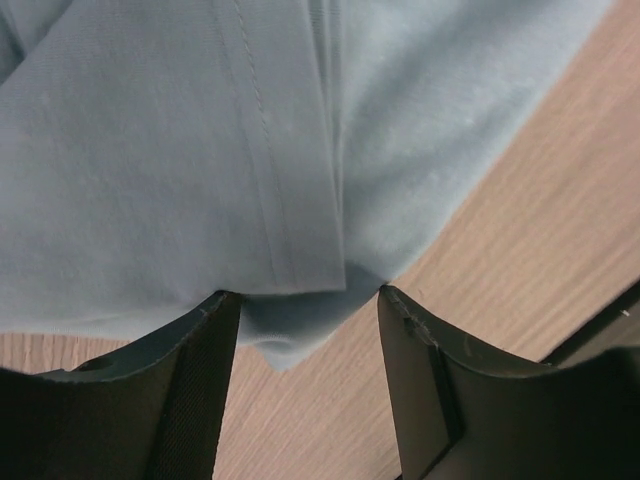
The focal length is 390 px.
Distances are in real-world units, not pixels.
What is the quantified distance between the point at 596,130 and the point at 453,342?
0.125 meters

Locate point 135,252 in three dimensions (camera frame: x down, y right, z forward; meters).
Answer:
(0.004, -0.069, 0.146)

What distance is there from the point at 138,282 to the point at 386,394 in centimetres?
17.1

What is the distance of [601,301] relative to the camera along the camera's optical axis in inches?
8.89

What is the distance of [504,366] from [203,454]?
0.244 ft

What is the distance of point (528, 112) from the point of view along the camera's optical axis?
0.140 m

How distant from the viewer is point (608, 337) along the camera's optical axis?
249 millimetres

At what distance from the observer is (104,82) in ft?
0.376

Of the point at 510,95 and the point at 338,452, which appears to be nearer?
the point at 510,95

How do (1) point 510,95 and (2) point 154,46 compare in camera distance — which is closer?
(2) point 154,46

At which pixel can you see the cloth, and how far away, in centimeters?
(291, 331), 18.0 centimeters

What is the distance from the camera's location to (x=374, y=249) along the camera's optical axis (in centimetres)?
16.1

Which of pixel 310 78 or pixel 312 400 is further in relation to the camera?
pixel 312 400

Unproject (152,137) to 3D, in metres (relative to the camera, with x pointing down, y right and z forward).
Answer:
(-0.034, -0.054, 0.126)

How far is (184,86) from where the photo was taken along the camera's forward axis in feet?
0.387

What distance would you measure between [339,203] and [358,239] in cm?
1.9

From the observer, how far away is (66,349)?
0.609 feet

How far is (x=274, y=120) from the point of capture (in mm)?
126
